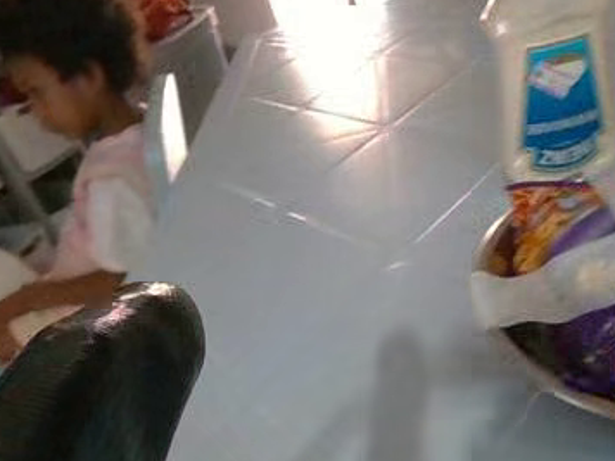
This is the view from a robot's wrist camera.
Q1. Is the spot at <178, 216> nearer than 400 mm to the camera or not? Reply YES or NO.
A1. NO

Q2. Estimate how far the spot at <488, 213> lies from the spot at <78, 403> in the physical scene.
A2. About 326 mm

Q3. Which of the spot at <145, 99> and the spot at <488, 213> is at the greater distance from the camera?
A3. The spot at <145, 99>

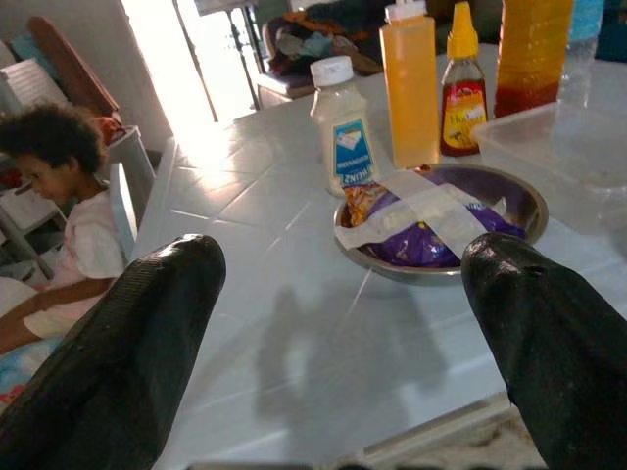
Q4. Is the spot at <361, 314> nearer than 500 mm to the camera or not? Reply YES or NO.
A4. YES

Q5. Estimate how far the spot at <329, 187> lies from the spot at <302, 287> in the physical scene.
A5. About 147 mm

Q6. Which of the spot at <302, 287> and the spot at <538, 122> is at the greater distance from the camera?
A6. The spot at <538, 122>

